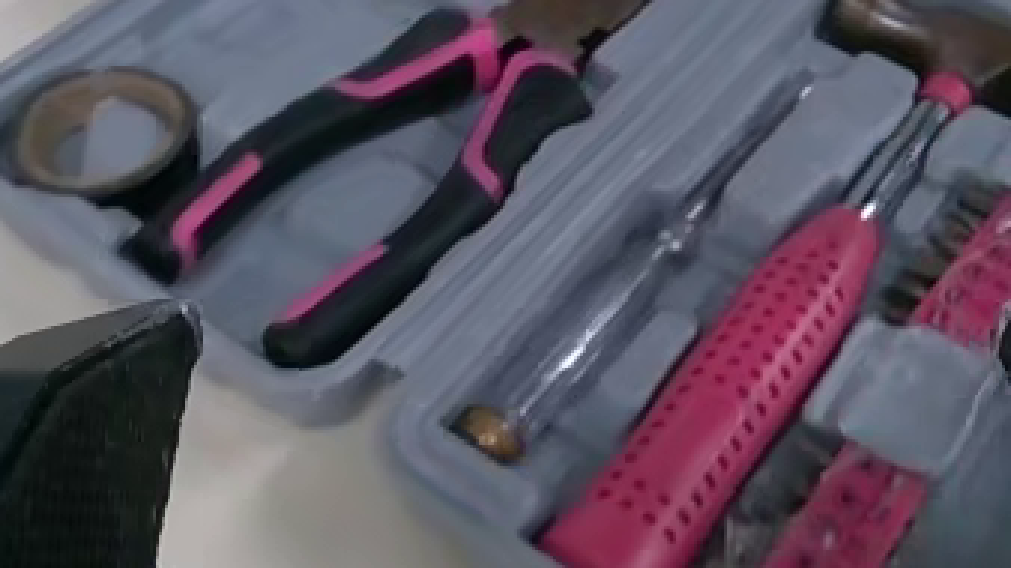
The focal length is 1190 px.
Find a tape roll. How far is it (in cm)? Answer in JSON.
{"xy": [67, 147], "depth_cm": 26.6}
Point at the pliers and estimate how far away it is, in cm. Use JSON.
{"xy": [521, 55], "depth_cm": 27.8}
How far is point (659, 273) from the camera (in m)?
0.25
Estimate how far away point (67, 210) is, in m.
0.25
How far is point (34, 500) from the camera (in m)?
0.07
